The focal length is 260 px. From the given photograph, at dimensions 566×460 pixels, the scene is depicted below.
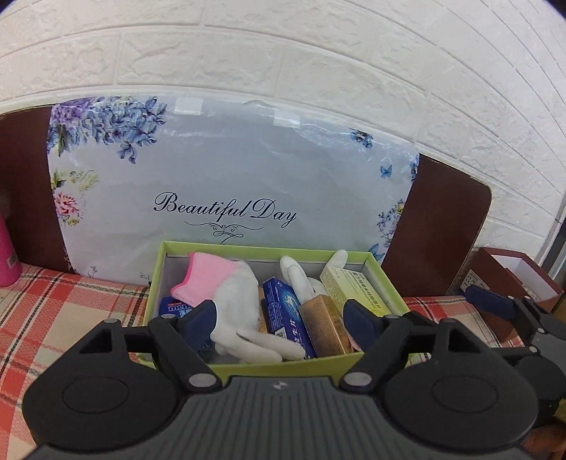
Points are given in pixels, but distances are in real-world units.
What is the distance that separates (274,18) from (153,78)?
0.496 ft

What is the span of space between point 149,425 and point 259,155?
0.271 meters

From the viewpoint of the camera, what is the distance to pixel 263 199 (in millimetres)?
304

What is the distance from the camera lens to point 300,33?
0.228 metres

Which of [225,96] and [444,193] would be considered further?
[444,193]

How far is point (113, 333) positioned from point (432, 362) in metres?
0.107

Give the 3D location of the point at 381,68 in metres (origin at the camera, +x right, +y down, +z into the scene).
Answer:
(0.126, -0.212, 0.257)

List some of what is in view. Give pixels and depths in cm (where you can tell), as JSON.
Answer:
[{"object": "yellow medicine box", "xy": [354, 288], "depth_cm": 30.7}, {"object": "pink cloth", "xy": [202, 280], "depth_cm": 26.2}, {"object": "brown board", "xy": [435, 226], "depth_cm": 36.7}, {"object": "blue packet", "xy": [287, 315], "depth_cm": 25.5}, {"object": "green open box", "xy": [159, 283], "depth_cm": 24.5}, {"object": "brown carton", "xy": [509, 283]}]

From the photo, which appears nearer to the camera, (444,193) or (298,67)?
(298,67)

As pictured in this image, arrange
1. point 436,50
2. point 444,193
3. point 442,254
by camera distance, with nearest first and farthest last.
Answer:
1. point 436,50
2. point 444,193
3. point 442,254

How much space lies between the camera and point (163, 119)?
0.239 meters

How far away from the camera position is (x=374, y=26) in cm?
22.4

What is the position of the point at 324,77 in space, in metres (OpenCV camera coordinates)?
(0.052, -0.188, 0.259)

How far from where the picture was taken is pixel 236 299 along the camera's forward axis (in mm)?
241

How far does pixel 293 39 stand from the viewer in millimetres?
230

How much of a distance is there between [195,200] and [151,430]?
27.5cm

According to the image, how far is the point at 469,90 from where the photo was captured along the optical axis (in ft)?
0.895

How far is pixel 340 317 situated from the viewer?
0.265 meters
